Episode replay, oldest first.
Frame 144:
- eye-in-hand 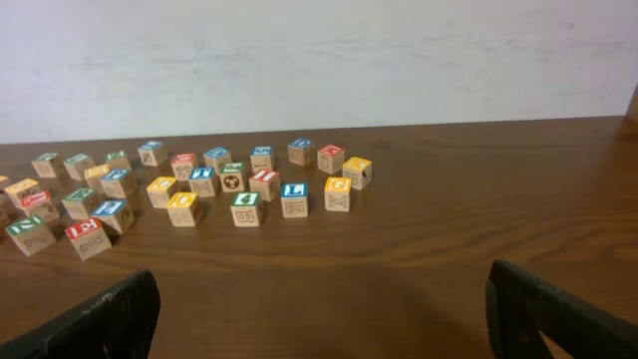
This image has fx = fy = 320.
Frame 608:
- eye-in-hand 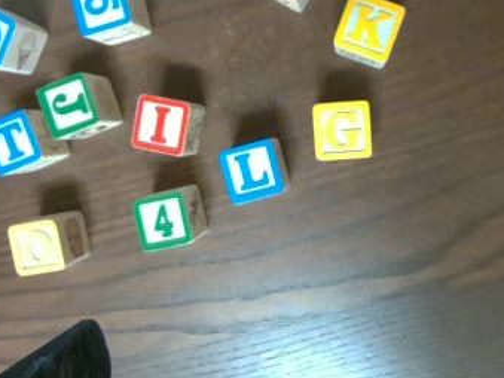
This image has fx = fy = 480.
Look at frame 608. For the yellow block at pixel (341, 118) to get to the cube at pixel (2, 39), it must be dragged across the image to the left.
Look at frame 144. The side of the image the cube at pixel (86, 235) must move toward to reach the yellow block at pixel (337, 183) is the right.
